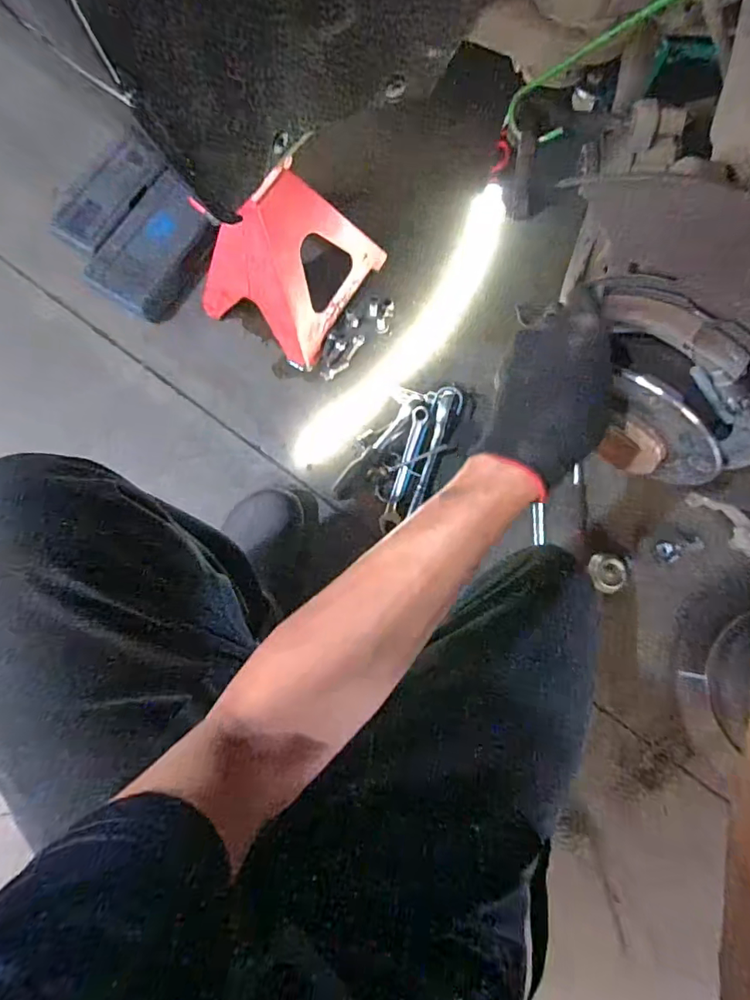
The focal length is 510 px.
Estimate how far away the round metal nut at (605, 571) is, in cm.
72.8
